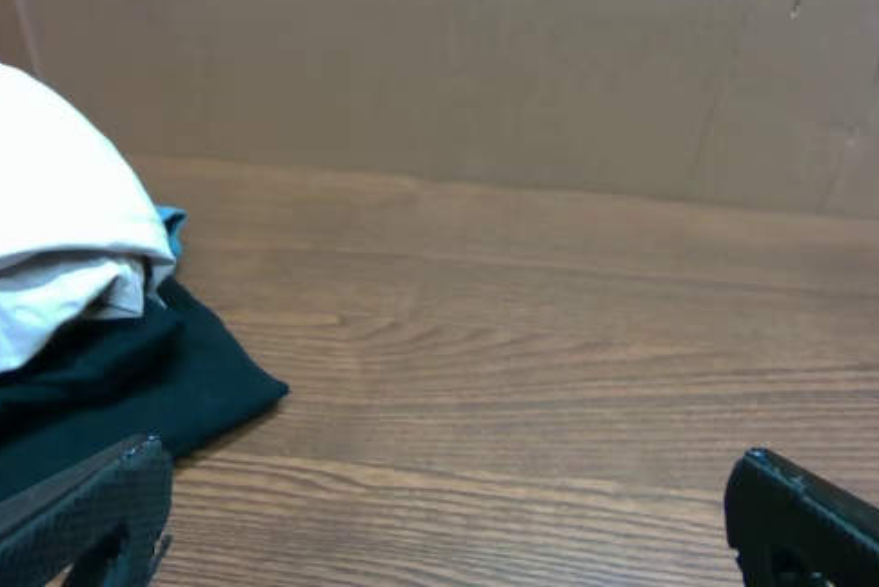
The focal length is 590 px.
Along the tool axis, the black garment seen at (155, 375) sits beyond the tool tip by 6.5 in.
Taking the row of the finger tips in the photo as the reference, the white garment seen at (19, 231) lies above it.
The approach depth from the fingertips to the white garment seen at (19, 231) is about 5.9 in.
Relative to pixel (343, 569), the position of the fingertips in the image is higher.
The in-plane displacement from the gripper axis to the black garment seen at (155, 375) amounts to 5.8 in to the left and 4.2 in down.
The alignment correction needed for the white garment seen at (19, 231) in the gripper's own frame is 7.0 in to the left and 0.9 in down.
